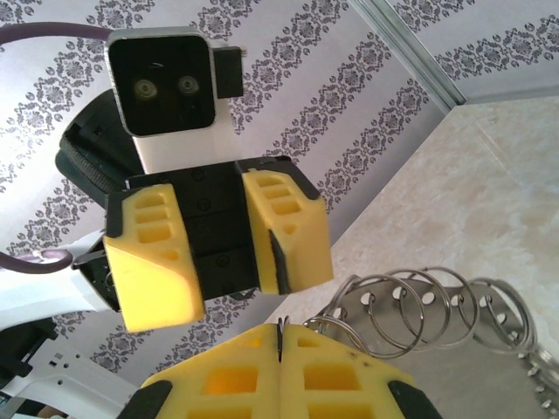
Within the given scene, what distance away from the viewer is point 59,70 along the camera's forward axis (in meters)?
0.63

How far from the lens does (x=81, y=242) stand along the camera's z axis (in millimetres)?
328

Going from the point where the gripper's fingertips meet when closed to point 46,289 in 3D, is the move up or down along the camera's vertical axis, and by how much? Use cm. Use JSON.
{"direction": "down", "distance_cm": 3.1}

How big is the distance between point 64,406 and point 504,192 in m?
0.62

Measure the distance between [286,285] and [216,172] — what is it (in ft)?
0.26

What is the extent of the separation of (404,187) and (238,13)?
46.9cm

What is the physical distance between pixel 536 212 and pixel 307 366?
0.46 metres

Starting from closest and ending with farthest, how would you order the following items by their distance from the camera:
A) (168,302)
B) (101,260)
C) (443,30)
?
(168,302) → (101,260) → (443,30)

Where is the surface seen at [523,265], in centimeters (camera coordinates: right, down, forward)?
(27.1, 5.9, 37.8)

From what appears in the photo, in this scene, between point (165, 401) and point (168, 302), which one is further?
point (168, 302)

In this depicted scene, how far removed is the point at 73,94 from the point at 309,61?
46.3cm

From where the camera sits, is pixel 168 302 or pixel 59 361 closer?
pixel 168 302

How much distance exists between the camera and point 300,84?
2.341 feet

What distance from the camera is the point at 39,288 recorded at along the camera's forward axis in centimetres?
29.9

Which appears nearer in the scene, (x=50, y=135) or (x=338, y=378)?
(x=338, y=378)

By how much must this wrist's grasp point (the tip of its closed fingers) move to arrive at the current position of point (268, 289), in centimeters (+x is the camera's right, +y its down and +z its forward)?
(-0.6, -0.1, 6.2)

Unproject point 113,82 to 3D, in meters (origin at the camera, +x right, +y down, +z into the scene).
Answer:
(-0.071, -0.056, 0.146)

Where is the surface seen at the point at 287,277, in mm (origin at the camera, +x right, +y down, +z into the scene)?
(3, 20, 109)

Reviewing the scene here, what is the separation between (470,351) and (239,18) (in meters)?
0.67

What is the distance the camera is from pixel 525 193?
0.44 metres

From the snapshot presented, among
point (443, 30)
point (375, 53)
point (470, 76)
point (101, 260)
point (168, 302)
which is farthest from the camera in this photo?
point (375, 53)

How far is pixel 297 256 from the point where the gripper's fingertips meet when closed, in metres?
0.03

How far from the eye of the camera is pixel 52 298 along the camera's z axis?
302 millimetres

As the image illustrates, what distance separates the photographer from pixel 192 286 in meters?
0.10

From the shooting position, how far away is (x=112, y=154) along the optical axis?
218 millimetres

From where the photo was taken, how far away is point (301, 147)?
74.5 cm

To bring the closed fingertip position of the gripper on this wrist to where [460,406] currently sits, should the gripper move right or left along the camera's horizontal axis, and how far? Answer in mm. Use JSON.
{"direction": "right", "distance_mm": 174}
